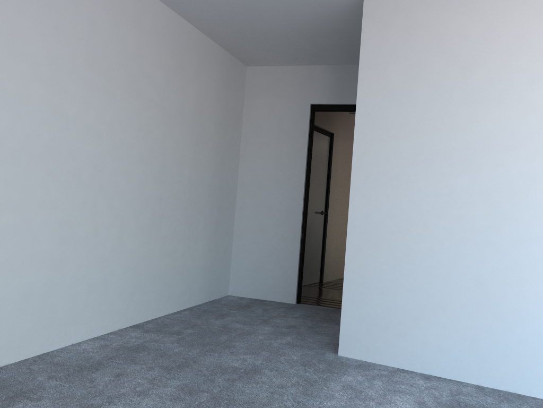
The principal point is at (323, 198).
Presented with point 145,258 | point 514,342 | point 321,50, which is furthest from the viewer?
point 321,50

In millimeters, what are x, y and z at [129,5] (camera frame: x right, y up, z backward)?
(-1365, 1365, -3292)

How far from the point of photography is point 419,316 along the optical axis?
2965mm

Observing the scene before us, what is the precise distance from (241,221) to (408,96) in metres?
2.61

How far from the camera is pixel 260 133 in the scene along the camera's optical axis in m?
5.04

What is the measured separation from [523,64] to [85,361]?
10.2 ft

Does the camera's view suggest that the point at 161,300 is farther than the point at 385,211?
Yes

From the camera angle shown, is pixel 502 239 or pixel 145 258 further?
pixel 145 258

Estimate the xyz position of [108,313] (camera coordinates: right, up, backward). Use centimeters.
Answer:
(-151, -80, -328)

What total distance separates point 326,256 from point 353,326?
3.43m

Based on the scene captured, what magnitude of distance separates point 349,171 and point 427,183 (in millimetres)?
4195

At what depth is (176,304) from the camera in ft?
13.5

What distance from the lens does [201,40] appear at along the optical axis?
422 centimetres

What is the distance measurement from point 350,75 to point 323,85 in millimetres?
299

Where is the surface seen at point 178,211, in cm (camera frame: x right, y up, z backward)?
(-125, -10, -403)

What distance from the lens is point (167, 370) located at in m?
2.66

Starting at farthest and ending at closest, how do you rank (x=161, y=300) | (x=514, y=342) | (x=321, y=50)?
1. (x=321, y=50)
2. (x=161, y=300)
3. (x=514, y=342)

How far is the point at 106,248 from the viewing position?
10.6 ft

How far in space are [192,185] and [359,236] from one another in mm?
1818

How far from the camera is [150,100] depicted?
11.8ft

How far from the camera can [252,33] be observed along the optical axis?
13.6ft

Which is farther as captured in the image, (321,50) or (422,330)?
(321,50)

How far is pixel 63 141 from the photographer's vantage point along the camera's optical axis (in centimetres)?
282
